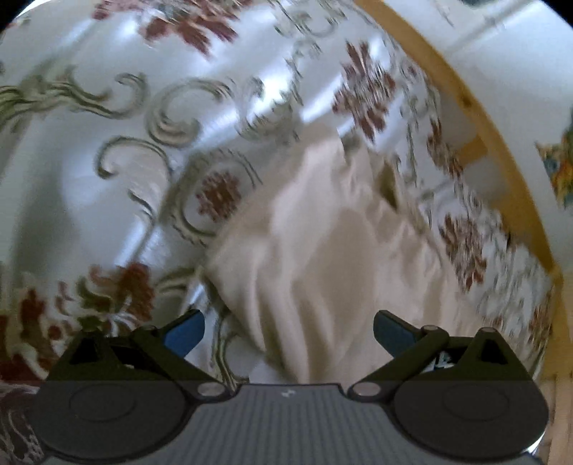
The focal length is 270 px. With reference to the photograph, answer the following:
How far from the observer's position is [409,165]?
406 millimetres

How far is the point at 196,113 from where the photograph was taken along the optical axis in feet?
0.507

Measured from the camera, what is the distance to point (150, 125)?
5.23 inches

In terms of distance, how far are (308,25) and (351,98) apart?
11.8 centimetres

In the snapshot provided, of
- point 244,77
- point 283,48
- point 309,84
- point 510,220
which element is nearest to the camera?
point 244,77

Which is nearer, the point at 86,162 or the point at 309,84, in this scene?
the point at 86,162

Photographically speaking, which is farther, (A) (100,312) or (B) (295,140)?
(B) (295,140)

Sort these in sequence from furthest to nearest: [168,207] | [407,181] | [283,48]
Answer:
1. [407,181]
2. [283,48]
3. [168,207]

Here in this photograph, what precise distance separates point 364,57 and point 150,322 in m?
0.409

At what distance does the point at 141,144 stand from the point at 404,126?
0.437 meters

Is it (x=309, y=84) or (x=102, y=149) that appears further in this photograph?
(x=309, y=84)

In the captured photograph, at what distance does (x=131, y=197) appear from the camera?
0.407ft

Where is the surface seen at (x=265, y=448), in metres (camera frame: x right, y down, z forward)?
(-0.005, 0.039, 0.040)

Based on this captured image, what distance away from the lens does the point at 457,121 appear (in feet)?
1.575

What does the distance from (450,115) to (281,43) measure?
473 mm

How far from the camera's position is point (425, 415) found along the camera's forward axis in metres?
0.045

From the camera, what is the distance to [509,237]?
51.5 centimetres

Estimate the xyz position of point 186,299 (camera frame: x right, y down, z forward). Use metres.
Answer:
(-0.058, 0.030, 0.140)

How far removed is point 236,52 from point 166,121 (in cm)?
10.2

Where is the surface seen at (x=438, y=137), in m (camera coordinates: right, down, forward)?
(0.331, -0.245, 0.484)

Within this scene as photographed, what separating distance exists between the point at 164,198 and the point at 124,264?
4.5 cm

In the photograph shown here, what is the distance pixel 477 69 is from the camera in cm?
40.2

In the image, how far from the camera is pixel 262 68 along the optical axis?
0.205 metres
